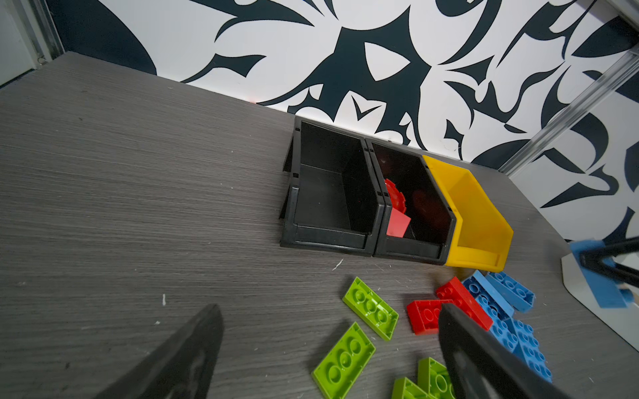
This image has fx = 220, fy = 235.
Question: Which word, left or right, makes 'the studs-up blue lego at (527, 351) is not to the ___ of the gripper' true from the camera's view? Answer in JSON.
Answer: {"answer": "left"}

Question: To shift the view from the studs-up blue brick at (520, 297) toward the green lego at (362, 300), should the camera pan left or right? Answer in JSON.
Answer: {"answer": "left"}

Question: Coming at the studs-up blue lego at (527, 351) from the side opposite the green lego at (362, 300): is that the right or left in the camera image? Answer in JSON.
Answer: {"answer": "right"}

Question: If the studs-up blue brick at (520, 297) switched sides relative to the gripper, would it end up on the camera's right? Answer in JSON.
Answer: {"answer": "no"}

